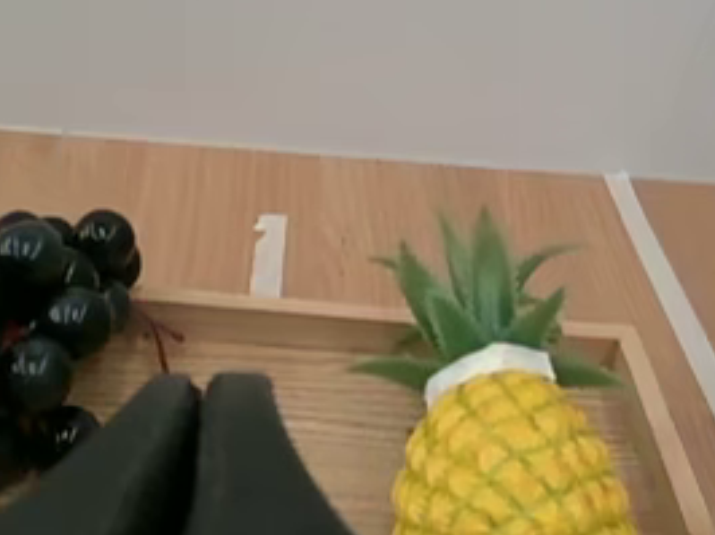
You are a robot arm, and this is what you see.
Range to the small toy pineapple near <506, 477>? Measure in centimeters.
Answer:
24.7
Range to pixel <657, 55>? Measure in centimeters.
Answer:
48.1
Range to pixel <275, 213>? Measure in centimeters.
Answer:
46.0
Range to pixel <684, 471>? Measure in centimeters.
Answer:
31.8
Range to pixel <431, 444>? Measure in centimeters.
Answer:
26.9
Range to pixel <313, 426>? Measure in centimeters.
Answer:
33.9
